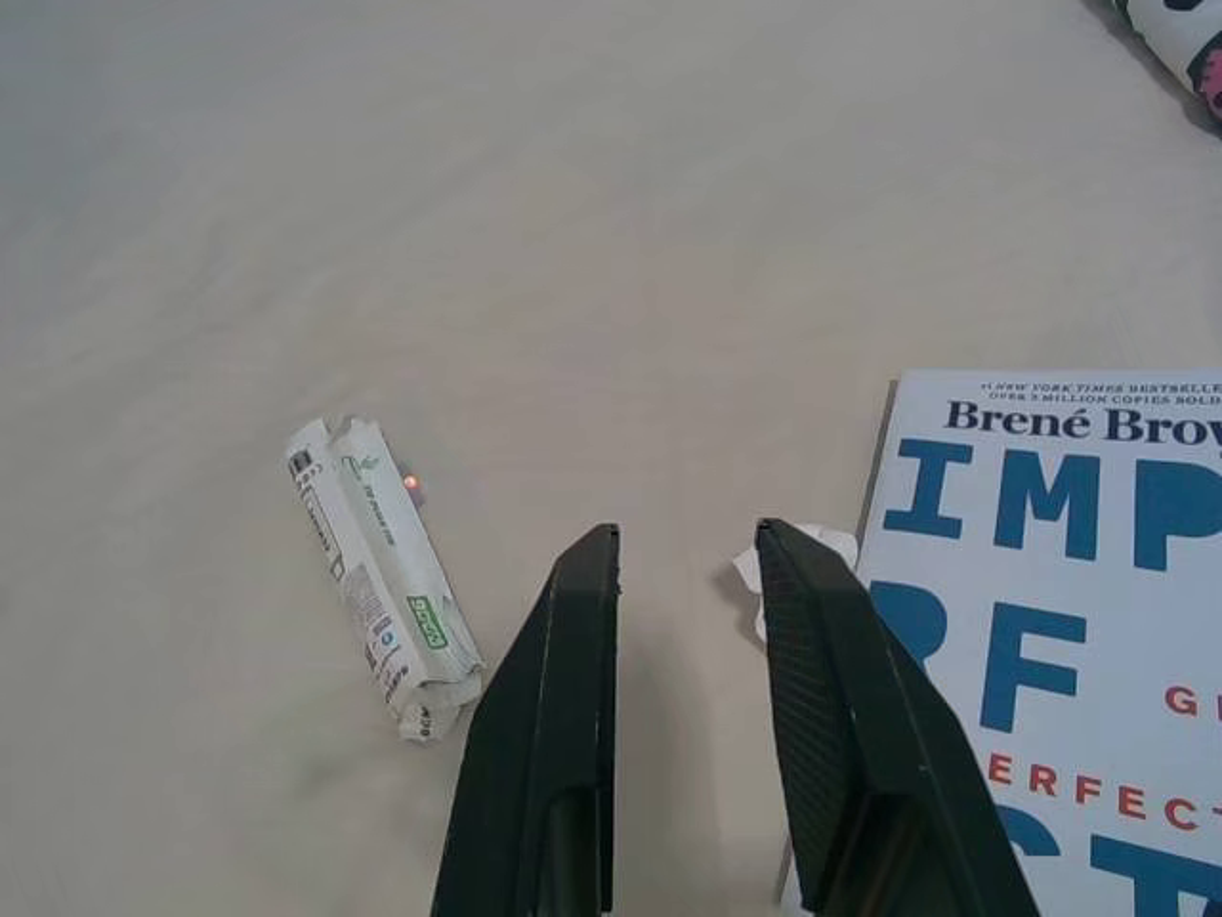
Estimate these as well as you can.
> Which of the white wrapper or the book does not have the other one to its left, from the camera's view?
The white wrapper.
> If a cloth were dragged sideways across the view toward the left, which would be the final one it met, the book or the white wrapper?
The white wrapper.
